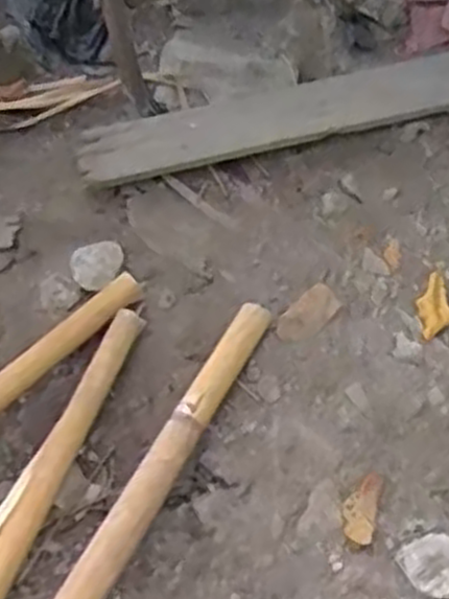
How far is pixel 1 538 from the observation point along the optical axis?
82.4cm

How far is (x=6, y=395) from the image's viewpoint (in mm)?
905

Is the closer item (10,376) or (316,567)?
(316,567)

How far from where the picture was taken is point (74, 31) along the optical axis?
120.6 cm

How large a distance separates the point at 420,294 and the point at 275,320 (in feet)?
0.557

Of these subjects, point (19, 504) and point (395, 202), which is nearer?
point (19, 504)

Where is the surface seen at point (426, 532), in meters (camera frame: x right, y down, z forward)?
(0.194, 0.223, 0.820)

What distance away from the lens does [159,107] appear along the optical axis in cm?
112.7

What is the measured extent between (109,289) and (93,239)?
0.099 m

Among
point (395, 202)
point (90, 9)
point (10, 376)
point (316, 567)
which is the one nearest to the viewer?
point (316, 567)

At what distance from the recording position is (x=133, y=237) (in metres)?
1.017

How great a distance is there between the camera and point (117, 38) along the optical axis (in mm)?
1051

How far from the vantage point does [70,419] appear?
0.885 meters

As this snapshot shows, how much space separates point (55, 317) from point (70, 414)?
137 millimetres

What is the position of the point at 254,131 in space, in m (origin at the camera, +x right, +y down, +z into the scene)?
(0.038, -0.217, 1.064)

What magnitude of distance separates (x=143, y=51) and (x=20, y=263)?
0.384 m

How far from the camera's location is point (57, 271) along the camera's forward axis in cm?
100.4

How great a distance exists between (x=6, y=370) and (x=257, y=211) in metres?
0.354

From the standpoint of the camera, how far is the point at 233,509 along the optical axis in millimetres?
857

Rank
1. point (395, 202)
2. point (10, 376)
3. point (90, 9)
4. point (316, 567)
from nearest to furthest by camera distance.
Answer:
1. point (316, 567)
2. point (10, 376)
3. point (395, 202)
4. point (90, 9)

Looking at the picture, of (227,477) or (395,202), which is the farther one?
(395,202)

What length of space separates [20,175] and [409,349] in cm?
56.0

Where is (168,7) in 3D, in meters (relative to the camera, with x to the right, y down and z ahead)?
(-0.083, -0.430, 1.206)
